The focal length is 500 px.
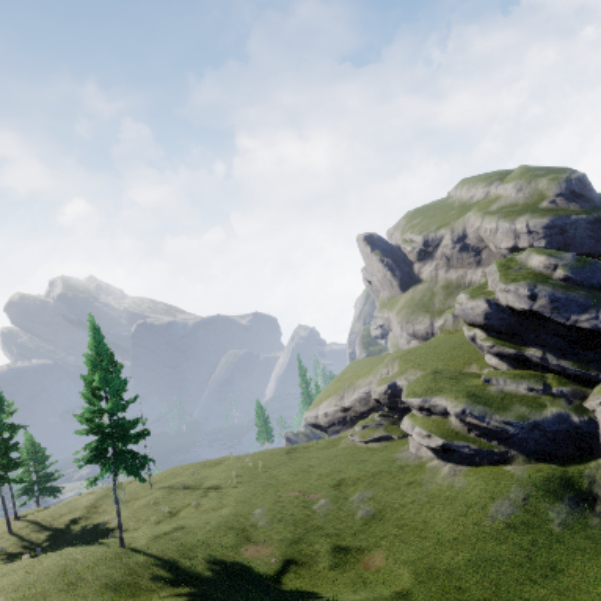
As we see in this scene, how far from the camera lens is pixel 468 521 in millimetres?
31307

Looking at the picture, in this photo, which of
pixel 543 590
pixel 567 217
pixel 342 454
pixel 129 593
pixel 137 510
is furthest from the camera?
pixel 567 217

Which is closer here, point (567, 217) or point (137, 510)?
point (137, 510)

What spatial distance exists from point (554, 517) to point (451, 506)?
20.7ft

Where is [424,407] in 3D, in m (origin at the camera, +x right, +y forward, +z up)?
(10.55, 41.87, -9.17)

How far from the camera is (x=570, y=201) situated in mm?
62295

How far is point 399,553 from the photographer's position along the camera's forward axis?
98.2ft

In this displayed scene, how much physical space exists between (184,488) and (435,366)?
89.1 feet

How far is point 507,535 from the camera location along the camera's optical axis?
29.5m

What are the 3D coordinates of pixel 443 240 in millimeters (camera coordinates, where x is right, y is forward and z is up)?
(20981, 73337, 8451)

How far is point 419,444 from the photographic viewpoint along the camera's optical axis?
41.9 meters

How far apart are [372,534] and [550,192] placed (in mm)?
51009

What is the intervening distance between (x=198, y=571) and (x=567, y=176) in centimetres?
6226

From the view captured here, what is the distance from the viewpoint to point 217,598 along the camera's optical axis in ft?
86.1

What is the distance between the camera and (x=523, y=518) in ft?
100

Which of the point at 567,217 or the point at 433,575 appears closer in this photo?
the point at 433,575

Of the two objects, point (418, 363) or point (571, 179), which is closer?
point (418, 363)

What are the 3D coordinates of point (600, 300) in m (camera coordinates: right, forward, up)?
(22.23, 36.64, -0.12)

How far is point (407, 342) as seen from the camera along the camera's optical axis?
69.0 meters

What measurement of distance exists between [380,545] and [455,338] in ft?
95.3

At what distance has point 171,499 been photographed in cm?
4440

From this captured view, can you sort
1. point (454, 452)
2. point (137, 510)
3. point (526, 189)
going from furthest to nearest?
point (526, 189) → point (137, 510) → point (454, 452)

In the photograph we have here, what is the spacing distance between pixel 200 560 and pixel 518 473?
22187mm
